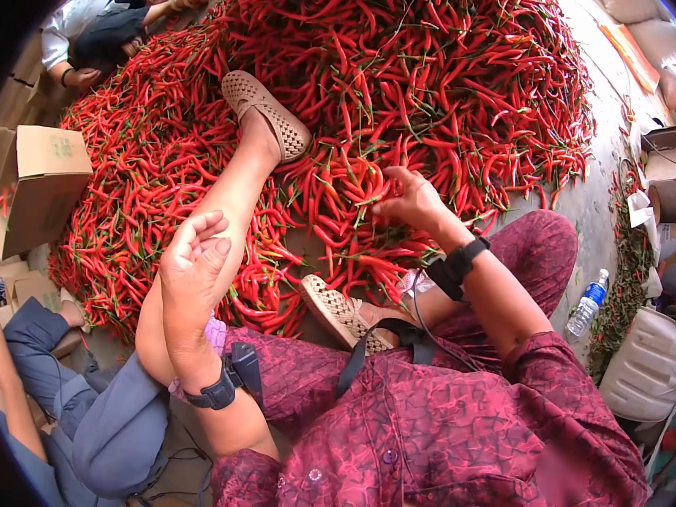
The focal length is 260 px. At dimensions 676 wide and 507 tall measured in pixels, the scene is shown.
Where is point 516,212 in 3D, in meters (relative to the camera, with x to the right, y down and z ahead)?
(0.391, -0.095, 0.470)

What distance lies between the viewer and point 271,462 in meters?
0.228

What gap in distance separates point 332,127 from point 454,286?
364 mm

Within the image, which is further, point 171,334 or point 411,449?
point 171,334

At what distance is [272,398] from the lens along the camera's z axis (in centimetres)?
33.3

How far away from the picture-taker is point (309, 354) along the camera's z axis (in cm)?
39.1

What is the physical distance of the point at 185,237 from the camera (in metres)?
0.229

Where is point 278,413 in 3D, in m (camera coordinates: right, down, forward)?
(-0.097, 0.245, 0.340)

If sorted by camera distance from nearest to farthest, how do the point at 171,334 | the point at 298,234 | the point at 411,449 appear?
1. the point at 411,449
2. the point at 171,334
3. the point at 298,234

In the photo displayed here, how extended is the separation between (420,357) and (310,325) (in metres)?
0.258

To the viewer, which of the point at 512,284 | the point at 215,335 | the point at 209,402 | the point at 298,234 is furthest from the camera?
the point at 298,234

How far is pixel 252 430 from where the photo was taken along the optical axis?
266mm

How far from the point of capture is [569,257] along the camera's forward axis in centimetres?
29.7

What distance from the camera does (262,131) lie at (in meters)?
0.404

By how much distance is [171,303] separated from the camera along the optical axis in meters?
0.206

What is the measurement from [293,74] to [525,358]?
62.7 centimetres

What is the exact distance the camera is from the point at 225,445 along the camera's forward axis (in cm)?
24.4

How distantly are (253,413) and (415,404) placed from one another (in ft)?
0.711

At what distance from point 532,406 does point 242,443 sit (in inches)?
13.08

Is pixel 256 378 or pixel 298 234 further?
pixel 298 234

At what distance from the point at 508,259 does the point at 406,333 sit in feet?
0.720

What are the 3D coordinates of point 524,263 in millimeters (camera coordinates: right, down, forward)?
(292, 13, 332)
